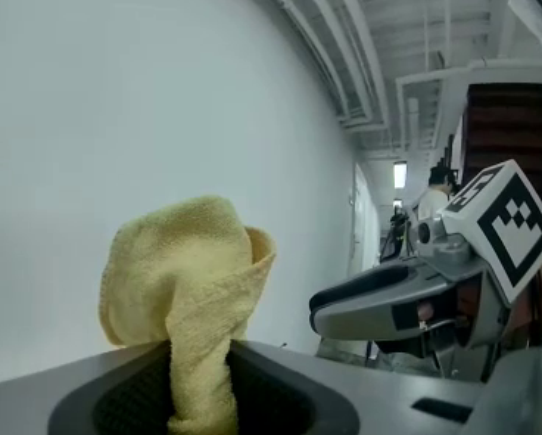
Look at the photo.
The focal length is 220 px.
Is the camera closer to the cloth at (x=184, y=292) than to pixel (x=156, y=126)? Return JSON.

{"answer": true}

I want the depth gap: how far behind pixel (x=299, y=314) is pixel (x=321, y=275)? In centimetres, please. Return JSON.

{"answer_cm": 37.5}

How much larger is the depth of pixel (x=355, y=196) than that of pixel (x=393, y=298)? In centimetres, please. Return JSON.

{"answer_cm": 295.0}

